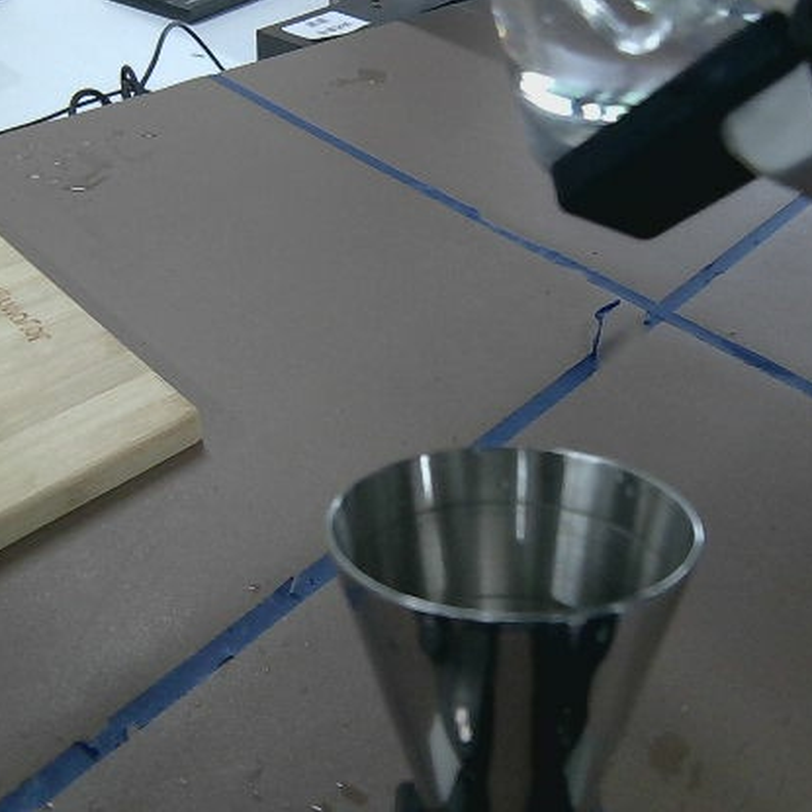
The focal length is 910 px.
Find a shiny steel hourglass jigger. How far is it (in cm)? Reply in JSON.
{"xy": [513, 597], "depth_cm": 14.9}
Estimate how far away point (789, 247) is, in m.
0.560
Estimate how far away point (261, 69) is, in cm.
70.7
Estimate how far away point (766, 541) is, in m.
0.371
